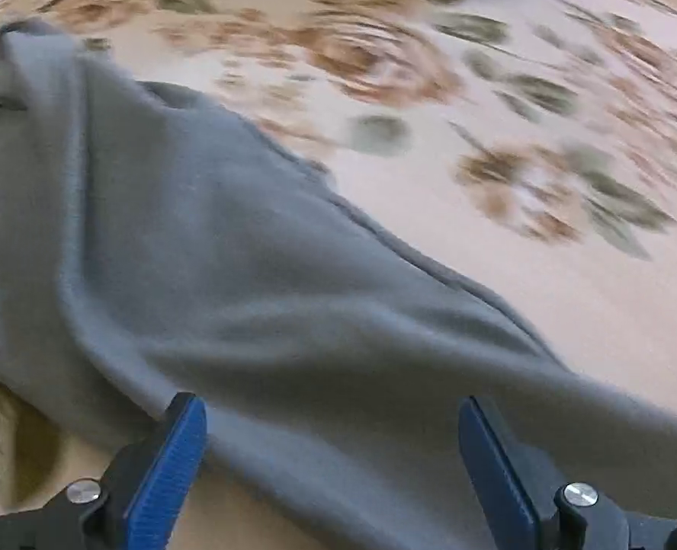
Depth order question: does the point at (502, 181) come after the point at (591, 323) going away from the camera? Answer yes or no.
yes
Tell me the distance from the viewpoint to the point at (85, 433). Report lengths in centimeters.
Estimated at 19 cm.
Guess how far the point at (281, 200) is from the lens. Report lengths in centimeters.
26 cm or so.
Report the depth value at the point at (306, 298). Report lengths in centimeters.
Maybe 22 cm.
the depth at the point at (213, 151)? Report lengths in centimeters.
The point at (213, 151) sits about 27 cm away.
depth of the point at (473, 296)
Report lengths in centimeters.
About 21 cm from the camera.
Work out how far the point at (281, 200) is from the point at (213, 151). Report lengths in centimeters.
6 cm
